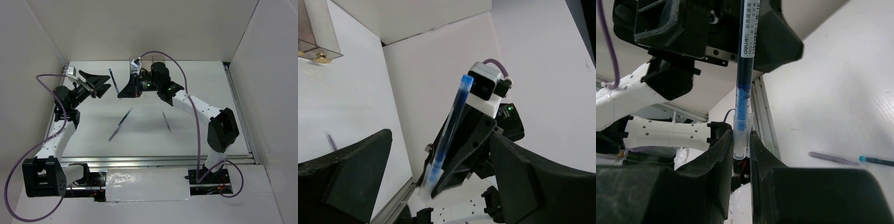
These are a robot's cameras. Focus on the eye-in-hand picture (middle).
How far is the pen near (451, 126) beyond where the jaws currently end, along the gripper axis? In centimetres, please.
1.0

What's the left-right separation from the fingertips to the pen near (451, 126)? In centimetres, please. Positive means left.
-1.0

